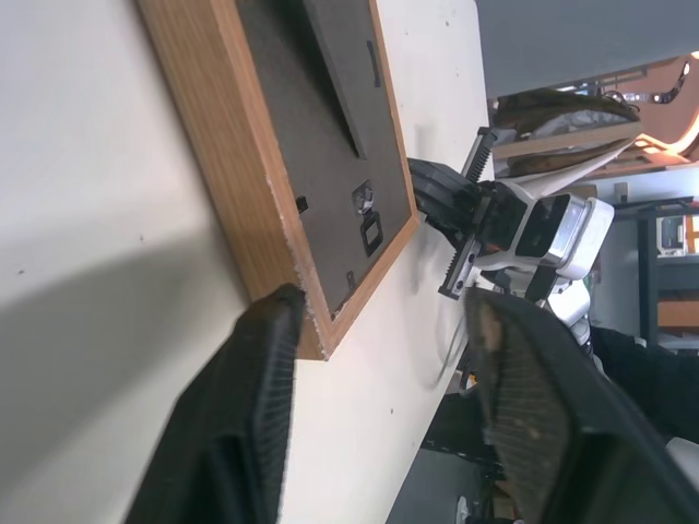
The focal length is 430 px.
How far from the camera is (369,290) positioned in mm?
175

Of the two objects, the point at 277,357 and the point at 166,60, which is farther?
the point at 166,60

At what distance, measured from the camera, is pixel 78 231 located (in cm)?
9.3

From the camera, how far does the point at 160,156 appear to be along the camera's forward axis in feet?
0.365

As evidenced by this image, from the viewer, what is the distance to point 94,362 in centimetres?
9.6

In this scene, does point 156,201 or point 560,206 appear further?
point 560,206

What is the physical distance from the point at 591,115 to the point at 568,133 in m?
0.069

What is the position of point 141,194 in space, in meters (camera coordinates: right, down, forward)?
(-0.052, -0.017, 0.106)

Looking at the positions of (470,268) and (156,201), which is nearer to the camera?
(156,201)

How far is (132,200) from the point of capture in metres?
0.104

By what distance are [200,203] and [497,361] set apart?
9.0 cm

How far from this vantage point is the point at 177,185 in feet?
0.381

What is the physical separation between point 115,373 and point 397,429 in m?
0.209

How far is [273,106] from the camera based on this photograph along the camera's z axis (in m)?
0.117

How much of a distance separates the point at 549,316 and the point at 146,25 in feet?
0.383

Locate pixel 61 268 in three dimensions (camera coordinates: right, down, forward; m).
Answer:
(-0.061, 0.001, 0.090)

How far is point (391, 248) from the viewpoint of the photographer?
201 mm

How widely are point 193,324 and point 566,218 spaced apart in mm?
207

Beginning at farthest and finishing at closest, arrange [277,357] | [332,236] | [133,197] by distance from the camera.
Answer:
[332,236] > [133,197] > [277,357]

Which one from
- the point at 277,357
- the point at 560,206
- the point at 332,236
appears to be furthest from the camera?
the point at 560,206

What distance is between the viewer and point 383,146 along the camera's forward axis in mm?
195

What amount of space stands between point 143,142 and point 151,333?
48 mm

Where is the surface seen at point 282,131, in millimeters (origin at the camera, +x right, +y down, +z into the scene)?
(-19, -37, 120)
